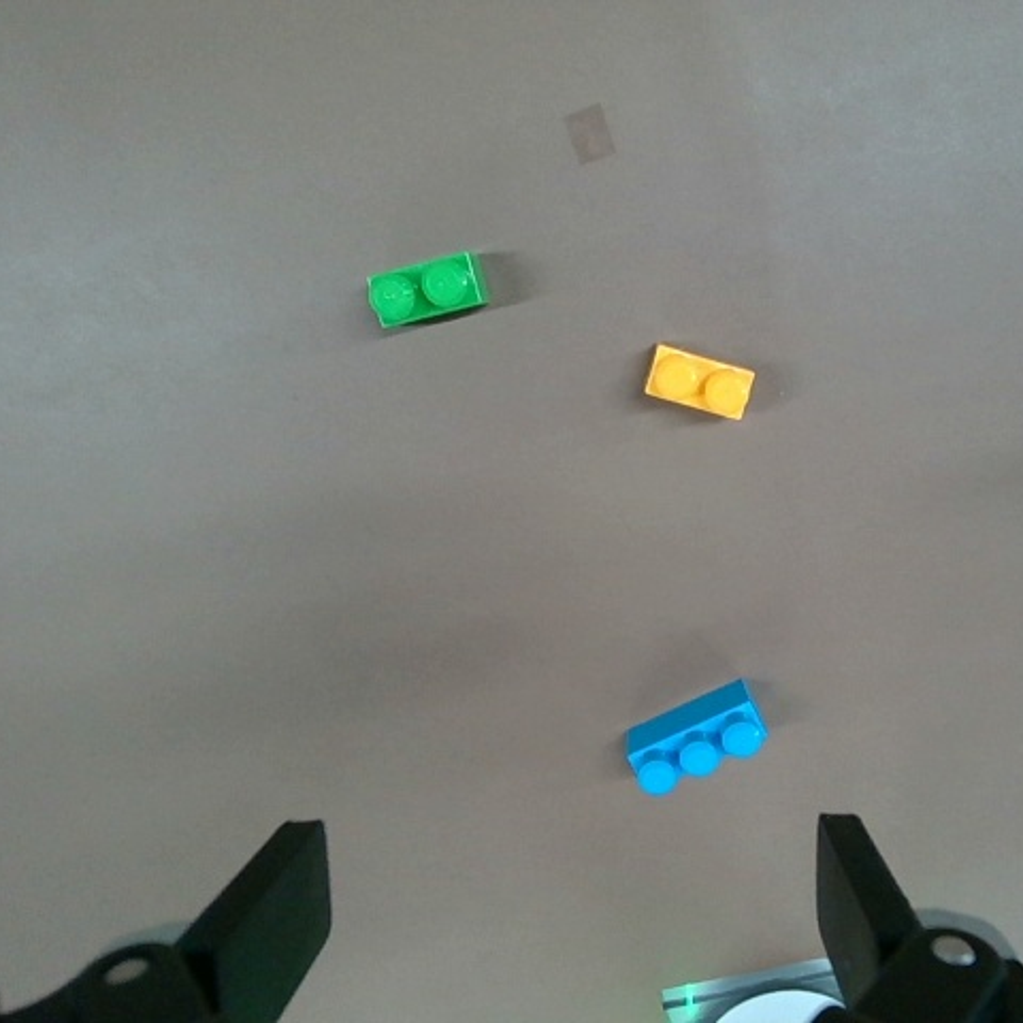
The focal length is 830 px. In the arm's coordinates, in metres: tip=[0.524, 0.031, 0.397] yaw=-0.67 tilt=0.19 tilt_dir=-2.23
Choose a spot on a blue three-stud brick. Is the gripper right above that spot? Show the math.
Blue three-stud brick: pixel (697, 736)
Spot straight below the gripper: (610, 450)
Error right in the picture ≈ 0.055 m
Error up in the picture ≈ -0.190 m
Picture right, in the arm's axes = (cos(yaw), sin(yaw)) = (cos(-0.67), sin(-0.67)) = (0.784, -0.621)
Picture up, in the arm's axes = (-sin(yaw), cos(yaw)) = (0.621, 0.784)
Move = error right × picture right + error up × picture up = 0.055 × (0.784, -0.621) + (-0.190) × (0.621, 0.784) = (-0.075, -0.183) m
Target = tip + move = (0.524, 0.031) + (-0.075, -0.183) = (0.449, -0.152) m
Distance to move = √((-0.075)² + (-0.183)²) = 0.198 m
Lined up (within 0.02 m)? 0.198 ≥ 0.02, so no
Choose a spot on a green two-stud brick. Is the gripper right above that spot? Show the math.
Green two-stud brick: pixel (431, 288)
Spot straight below the gripper: (610, 450)
Error right in the picture ≈ -0.099 m
Error up in the picture ≈ 0.107 m
Picture right, in the arm's axes = (cos(yaw), sin(yaw)) = (cos(-0.67), sin(-0.67)) = (0.784, -0.621)
Picture up, in the arm's axes = (-sin(yaw), cos(yaw)) = (0.621, 0.784)
Move = error right × picture right + error up × picture up = -0.099 × (0.784, -0.621) + 0.107 × (0.621, 0.784) = (-0.011, 0.145) m
Target = tip + move = (0.524, 0.031) + (-0.011, 0.145) = (0.513, 0.176) m
Distance to move = √((-0.011)² + 0.145²) = 0.145 m
Lined up (within 0.02 m)? 0.145 ≥ 0.02, so no
